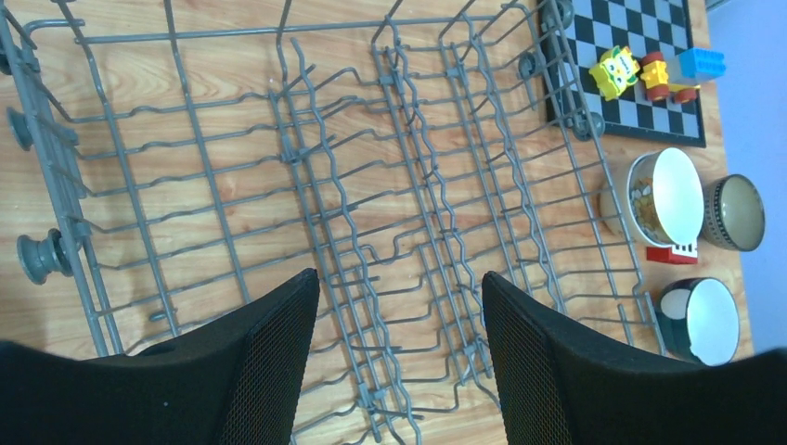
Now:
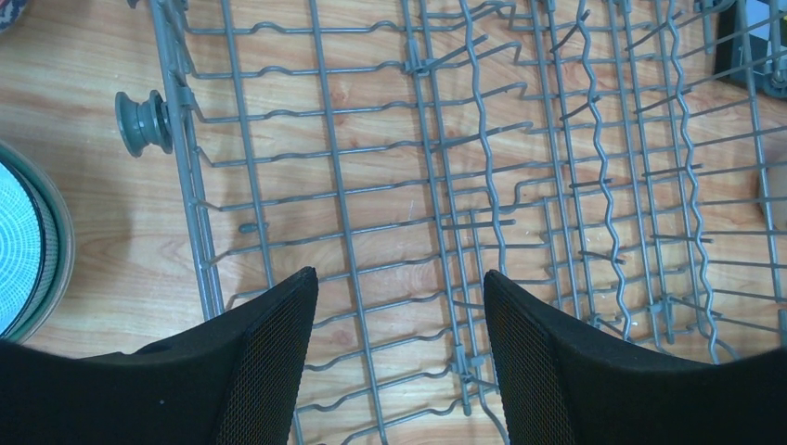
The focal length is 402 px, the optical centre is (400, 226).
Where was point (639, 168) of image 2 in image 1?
[497, 206]
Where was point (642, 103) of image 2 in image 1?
[491, 153]
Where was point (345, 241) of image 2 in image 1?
hidden
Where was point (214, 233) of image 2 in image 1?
[125, 328]
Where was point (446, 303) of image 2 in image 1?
[346, 349]
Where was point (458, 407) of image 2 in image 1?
[369, 437]
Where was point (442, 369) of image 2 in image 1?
[350, 406]
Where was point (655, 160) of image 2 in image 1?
[512, 197]
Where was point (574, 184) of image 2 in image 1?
[442, 229]
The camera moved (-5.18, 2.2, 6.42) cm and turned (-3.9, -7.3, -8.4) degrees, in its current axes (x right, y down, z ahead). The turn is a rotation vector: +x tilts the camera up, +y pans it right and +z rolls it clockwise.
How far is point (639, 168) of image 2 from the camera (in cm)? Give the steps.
In image 1: (497, 206)
Lens distortion: small
Without the rotation = (497, 206) rotated by (3.9, 7.3, 8.4) degrees = (558, 196)
Parallax in x = 558 - 639 = -81 px
Pixels from centre = 558 - 400 = 158 px
Depth = (focal length · move right - pixels from centre · move ahead) / parallax = (402 · (-5.18) - 158 · 6.42) / (-81) = (-2082.36 - 1014.36) / (-81) = -3096.72 / (-81) = 38.2 cm
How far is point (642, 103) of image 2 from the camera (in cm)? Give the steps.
In image 1: (491, 153)
Lens distortion: small
Without the rotation = (491, 153) rotated by (3.9, 7.3, 8.4) degrees = (561, 140)
Parallax in x = 561 - 642 = -81 px
Pixels from centre = 561 - 400 = 161 px
Depth = (focal length · move right - pixels from centre · move ahead) / parallax = (402 · (-5.18) - 161 · 6.42) / (-81) = (-2082.36 - 1033.62) / (-81) = -3115.98 / (-81) = 38.5 cm
